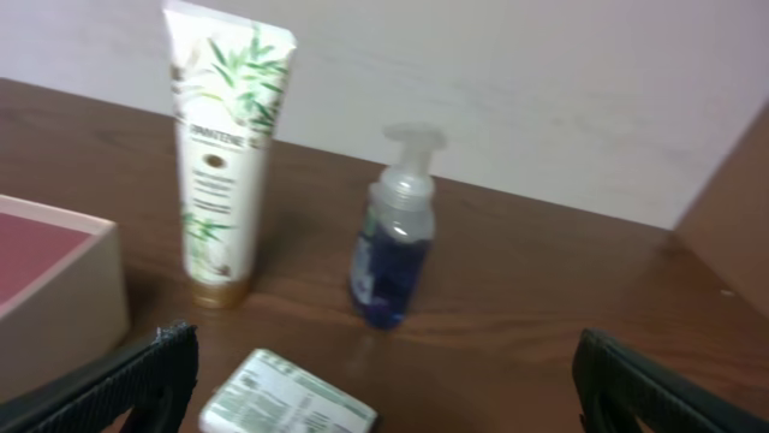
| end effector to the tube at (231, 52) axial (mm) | 173 |
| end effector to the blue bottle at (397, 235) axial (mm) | 183 |
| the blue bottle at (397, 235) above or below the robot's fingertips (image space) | above |
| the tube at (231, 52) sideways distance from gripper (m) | left by 0.089 |
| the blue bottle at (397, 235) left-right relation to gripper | right |
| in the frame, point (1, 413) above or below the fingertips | below |
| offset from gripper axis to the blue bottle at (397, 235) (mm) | right by 11, down by 61 |
